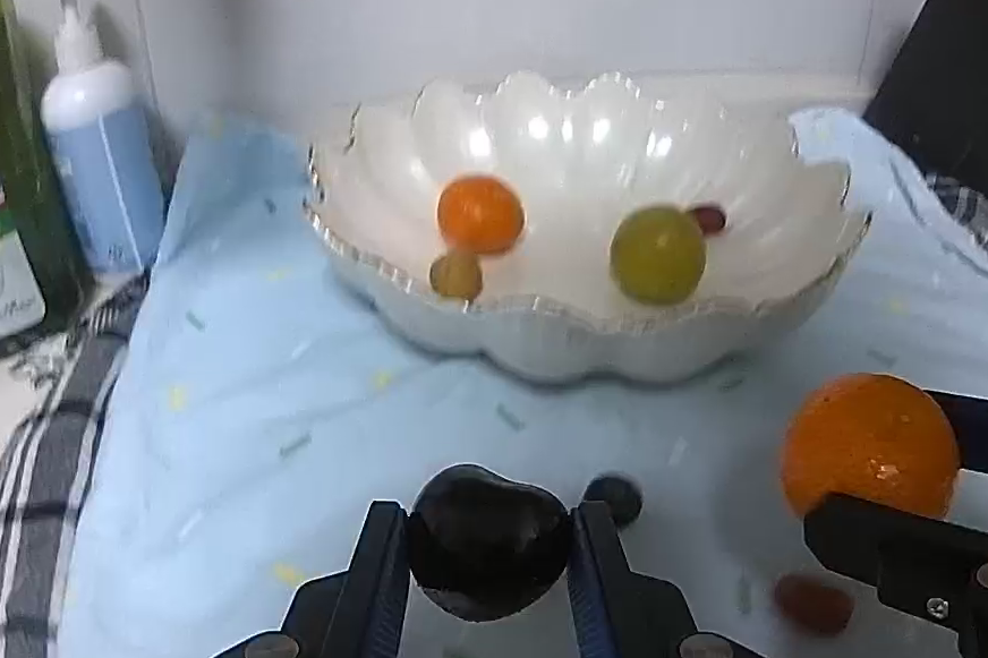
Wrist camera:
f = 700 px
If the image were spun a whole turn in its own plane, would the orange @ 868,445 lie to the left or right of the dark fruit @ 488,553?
right
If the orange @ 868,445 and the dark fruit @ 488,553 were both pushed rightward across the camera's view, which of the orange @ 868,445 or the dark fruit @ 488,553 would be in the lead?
the orange
